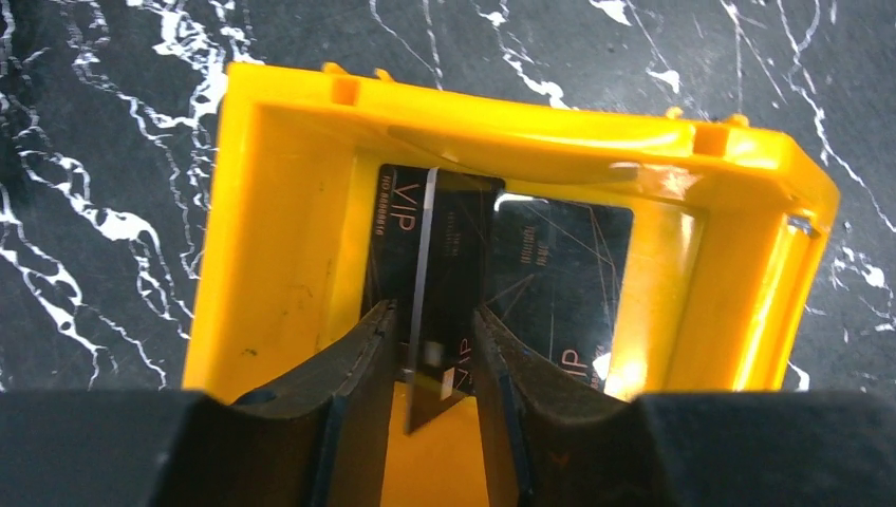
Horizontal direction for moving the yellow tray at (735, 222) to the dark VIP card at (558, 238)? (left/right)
left
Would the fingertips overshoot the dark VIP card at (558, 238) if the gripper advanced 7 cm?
yes
